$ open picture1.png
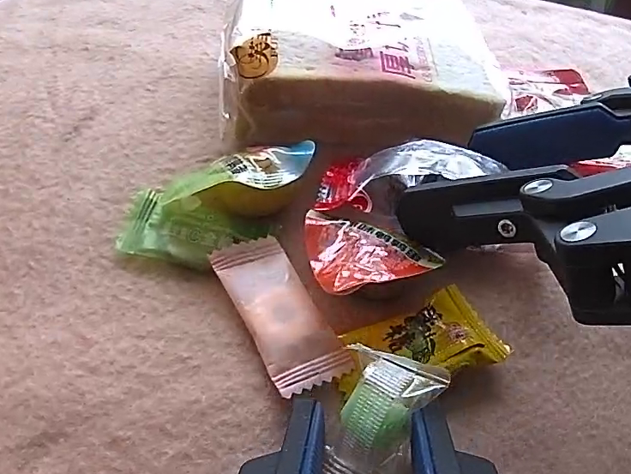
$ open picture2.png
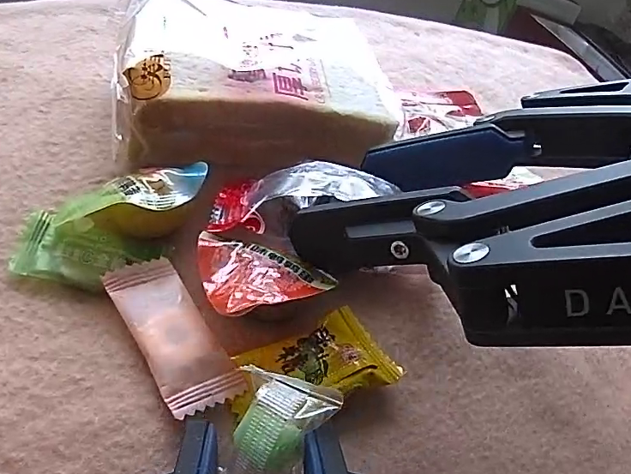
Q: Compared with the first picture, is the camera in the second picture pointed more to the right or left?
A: right
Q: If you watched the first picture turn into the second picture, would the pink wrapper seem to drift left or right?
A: left
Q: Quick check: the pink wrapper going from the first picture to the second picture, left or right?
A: left
